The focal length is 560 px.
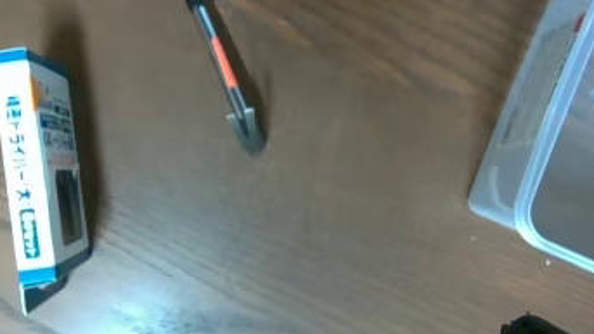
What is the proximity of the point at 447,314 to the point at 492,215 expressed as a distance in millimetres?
81

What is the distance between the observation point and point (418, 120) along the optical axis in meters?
0.397

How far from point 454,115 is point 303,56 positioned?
0.362 ft

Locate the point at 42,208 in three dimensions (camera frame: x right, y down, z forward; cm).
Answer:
(-14.1, 2.3, 29.7)

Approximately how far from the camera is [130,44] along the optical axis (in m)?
0.377

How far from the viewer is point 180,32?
380 millimetres

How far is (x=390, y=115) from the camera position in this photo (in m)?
0.395

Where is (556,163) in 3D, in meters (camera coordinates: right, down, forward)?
(0.174, -0.003, 0.406)

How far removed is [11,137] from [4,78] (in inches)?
1.31

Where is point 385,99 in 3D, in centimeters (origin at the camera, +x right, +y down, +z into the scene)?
(5.9, -4.6, 39.5)

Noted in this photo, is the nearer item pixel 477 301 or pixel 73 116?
pixel 73 116

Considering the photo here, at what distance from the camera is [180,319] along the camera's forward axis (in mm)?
381

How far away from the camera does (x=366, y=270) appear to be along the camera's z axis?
394 millimetres

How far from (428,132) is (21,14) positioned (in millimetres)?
294

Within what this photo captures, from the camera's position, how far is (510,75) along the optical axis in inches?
15.90

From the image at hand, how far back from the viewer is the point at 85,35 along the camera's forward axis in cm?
37.3

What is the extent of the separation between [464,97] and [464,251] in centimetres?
10.5

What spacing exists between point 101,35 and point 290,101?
13.9 cm

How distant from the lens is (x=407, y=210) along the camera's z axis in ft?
1.301

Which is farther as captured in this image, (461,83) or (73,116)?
(461,83)

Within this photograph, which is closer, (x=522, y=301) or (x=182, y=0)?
(x=182, y=0)
